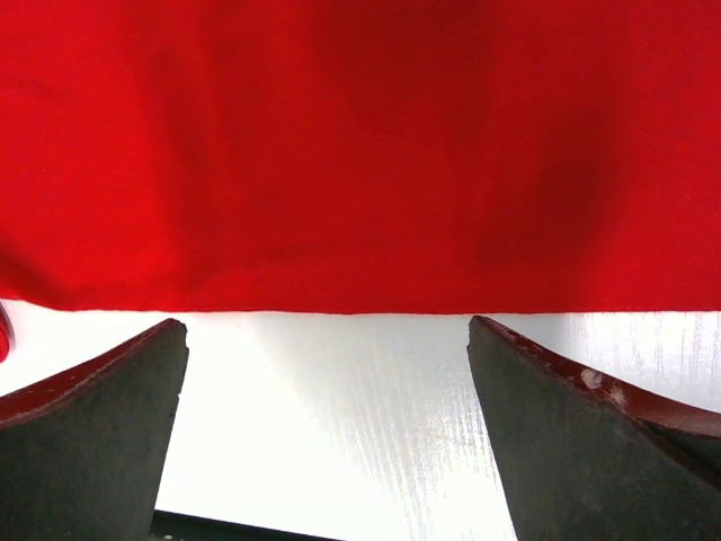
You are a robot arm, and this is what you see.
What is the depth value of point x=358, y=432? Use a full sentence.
The camera is separated from point x=358, y=432 by 20.7 cm.
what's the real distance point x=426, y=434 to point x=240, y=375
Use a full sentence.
The distance separating point x=426, y=434 and point x=240, y=375 is roughly 8.4 cm.
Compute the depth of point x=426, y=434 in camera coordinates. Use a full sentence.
From the lens, point x=426, y=434 is about 19.6 cm away.
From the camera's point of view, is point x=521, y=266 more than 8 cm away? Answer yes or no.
yes
